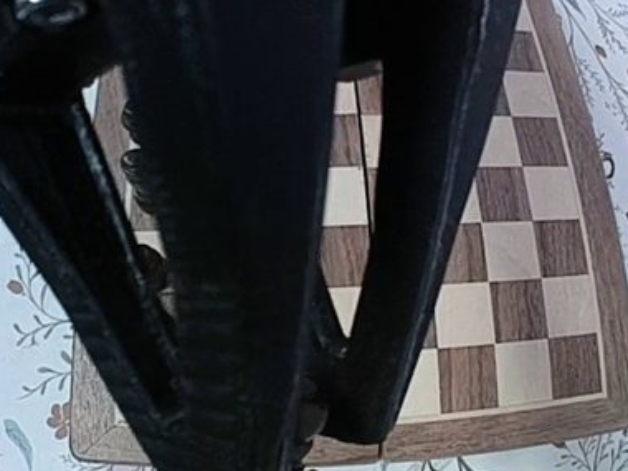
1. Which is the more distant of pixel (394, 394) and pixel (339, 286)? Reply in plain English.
Pixel (339, 286), by depth.
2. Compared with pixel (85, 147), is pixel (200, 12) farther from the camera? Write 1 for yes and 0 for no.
0
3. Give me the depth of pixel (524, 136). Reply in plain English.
The depth is 29.7 centimeters.
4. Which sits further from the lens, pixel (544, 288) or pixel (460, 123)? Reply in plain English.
It would be pixel (544, 288).
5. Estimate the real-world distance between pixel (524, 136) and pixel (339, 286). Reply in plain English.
It's about 13.5 centimeters.
